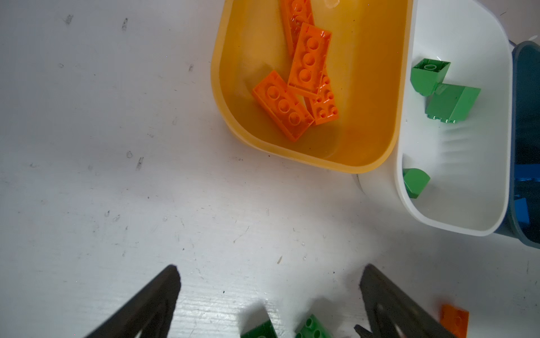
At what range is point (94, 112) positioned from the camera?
0.523ft

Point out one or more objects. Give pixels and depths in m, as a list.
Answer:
- white tub (467,181): 0.239 m
- yellow tub (306,161): 0.139 m
- bench (117,146): 0.162 m

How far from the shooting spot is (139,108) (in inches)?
6.66

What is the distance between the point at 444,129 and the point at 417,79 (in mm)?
81

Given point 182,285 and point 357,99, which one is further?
point 357,99

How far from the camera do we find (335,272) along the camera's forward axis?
215 mm

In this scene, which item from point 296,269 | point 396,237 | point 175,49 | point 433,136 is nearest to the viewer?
point 175,49

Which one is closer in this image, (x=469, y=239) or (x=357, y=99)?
(x=357, y=99)

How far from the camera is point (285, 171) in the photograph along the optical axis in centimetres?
20.5

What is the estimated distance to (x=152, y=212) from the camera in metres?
0.17

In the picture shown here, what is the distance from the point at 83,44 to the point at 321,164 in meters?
0.22

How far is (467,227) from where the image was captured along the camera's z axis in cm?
19.2

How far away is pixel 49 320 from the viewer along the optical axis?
14.3 centimetres

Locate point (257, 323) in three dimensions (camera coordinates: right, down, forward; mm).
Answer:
(-11, 146, 186)

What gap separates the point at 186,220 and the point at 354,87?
0.749 ft

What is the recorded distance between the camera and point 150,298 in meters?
0.07

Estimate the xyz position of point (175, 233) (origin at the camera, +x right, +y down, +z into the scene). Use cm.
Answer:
(-8.4, 5.8, 17.1)

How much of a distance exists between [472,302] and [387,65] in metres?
0.34
